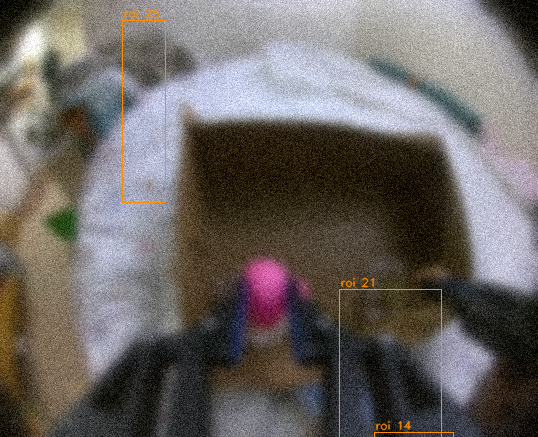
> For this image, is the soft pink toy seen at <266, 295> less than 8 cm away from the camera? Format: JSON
{"answer": false}
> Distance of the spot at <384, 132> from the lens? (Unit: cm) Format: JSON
{"answer_cm": 15.1}
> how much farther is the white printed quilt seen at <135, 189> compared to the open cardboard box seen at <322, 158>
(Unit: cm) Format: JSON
{"answer_cm": 8.2}
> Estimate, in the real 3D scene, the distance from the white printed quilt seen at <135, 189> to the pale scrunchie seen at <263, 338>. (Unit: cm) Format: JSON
{"answer_cm": 28.1}
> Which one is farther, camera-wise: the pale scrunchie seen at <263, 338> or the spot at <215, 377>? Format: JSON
{"answer": "pale scrunchie seen at <263, 338>"}
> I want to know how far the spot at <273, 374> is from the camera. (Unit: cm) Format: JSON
{"answer_cm": 11.5}
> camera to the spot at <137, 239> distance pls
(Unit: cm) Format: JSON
{"answer_cm": 23.2}
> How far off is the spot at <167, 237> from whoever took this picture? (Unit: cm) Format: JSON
{"answer_cm": 24.3}
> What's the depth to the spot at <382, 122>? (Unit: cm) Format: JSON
{"answer_cm": 55.9}
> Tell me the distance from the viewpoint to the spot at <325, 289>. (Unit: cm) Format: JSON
{"answer_cm": 21.4}
